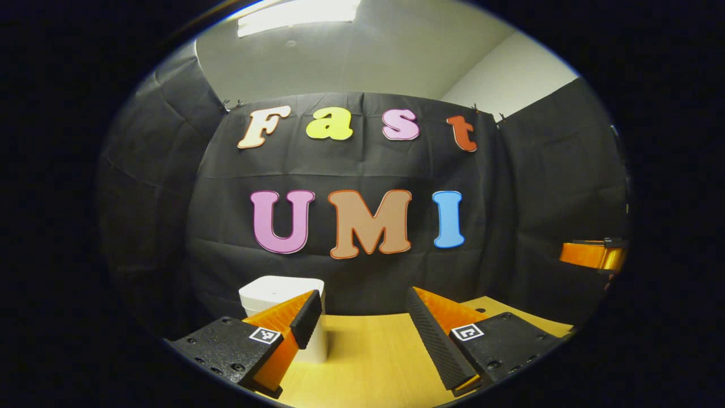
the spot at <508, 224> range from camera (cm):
69.1
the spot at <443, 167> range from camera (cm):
73.4
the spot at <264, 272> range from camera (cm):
64.4
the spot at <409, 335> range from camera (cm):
47.2
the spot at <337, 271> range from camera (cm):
67.6
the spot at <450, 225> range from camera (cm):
70.7
